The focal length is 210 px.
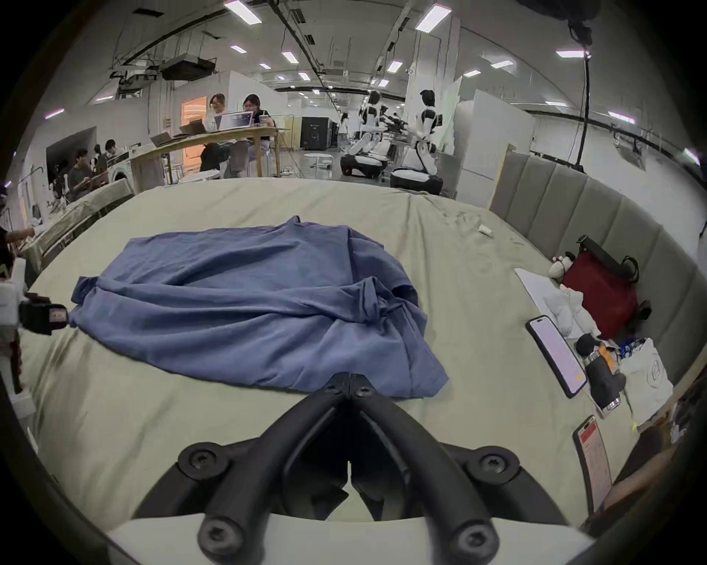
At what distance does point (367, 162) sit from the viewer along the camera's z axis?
303.0 cm

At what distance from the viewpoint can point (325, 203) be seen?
0.580m

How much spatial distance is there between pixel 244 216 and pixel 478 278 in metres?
0.551

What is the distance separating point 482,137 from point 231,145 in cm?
324.4

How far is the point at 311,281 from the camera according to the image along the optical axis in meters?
0.285

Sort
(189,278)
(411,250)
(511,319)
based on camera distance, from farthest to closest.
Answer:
(411,250) → (511,319) → (189,278)

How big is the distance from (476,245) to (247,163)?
7.935 ft

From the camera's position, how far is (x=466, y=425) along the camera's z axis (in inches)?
6.29

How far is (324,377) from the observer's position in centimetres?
17.8

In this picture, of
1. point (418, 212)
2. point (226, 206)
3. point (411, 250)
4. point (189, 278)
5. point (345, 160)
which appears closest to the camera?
point (189, 278)

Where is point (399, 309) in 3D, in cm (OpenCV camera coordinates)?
(5.4, 3.1, 24.1)

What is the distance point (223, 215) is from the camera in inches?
18.25

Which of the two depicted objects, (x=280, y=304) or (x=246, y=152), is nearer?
(x=280, y=304)

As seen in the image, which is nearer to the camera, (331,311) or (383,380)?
(383,380)

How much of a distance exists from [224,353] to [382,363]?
16.1 centimetres

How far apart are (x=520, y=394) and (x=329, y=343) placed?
0.247 metres

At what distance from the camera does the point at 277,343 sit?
7.58 inches

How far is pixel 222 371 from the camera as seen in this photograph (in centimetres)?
17.0

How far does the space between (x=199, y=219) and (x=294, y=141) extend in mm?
7689

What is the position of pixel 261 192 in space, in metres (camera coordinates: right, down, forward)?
(-0.312, -0.303, 0.622)

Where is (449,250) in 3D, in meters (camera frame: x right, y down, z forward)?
(0.216, -0.074, 0.442)

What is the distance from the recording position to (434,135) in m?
2.248

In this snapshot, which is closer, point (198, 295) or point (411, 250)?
point (198, 295)
